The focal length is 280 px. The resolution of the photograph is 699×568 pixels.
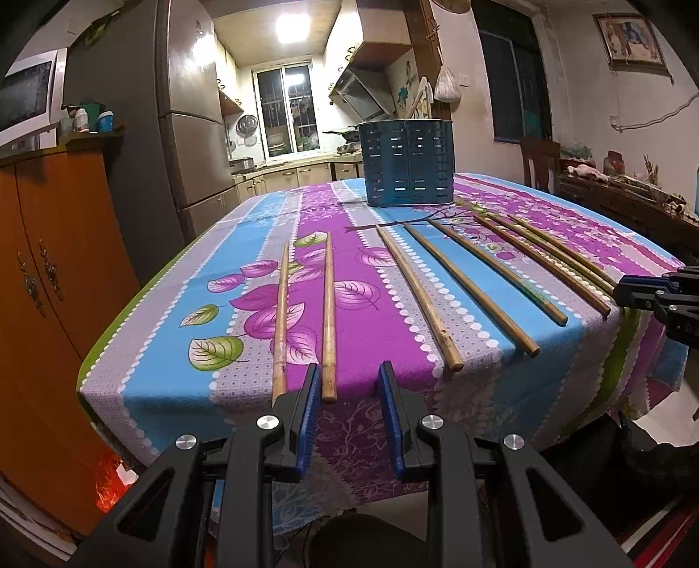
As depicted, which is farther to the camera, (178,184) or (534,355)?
(178,184)

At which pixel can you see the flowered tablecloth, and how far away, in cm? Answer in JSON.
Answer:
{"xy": [372, 279], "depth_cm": 21.7}

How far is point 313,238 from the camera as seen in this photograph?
0.327 meters

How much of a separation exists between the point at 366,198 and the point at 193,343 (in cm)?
42.6

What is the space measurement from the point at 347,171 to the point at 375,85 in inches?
37.12

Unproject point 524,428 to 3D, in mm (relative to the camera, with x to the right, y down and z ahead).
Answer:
(137, 111, 161)

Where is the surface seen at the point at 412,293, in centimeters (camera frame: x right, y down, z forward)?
(4.4, 0.7, 19.2)

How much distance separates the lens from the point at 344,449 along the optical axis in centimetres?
14.2

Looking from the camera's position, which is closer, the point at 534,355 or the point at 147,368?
the point at 534,355

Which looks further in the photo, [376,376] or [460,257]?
[460,257]

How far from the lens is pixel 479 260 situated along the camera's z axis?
0.742 feet

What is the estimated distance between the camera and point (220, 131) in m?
1.096

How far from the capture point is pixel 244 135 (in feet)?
9.865

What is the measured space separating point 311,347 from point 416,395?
77 millimetres

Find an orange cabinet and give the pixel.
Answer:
(41, 271)

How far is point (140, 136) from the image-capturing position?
0.641 metres

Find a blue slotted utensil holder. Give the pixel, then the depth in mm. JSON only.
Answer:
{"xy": [410, 163], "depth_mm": 391}

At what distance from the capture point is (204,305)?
0.214 metres

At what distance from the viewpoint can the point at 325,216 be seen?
0.417 metres

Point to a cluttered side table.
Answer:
(624, 190)

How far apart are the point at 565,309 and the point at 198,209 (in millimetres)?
1032

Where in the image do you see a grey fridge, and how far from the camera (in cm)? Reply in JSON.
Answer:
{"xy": [189, 128], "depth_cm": 77.0}
